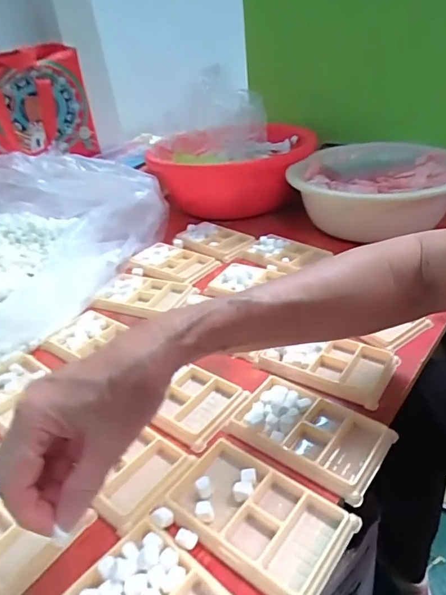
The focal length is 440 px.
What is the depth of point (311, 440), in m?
0.382
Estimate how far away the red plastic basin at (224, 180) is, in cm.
84.7
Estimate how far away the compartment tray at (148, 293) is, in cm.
60.3
